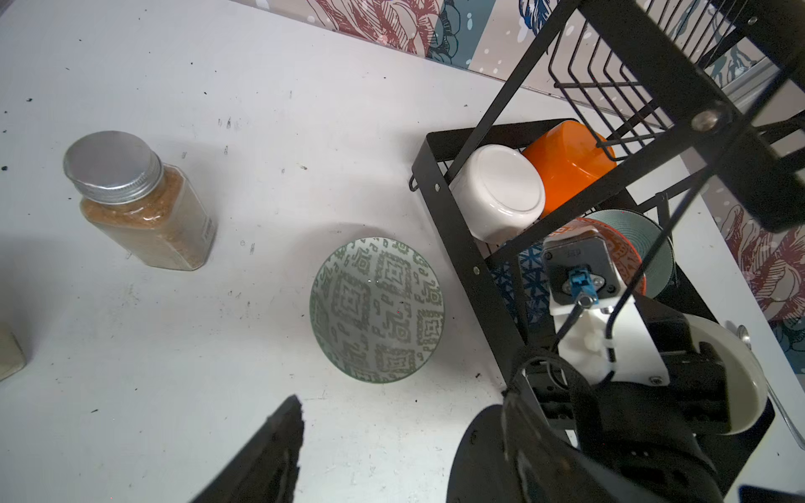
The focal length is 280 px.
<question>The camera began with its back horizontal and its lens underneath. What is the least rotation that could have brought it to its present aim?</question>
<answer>About 29°.</answer>
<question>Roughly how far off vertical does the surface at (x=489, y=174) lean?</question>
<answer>About 89°.</answer>
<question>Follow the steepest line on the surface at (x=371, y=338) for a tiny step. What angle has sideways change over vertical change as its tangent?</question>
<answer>About 75°.</answer>
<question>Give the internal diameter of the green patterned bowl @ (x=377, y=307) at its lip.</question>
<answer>About 10.9 cm.</answer>
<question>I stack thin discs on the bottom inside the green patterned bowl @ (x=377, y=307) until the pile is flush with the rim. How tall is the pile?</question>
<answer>About 4.5 cm.</answer>
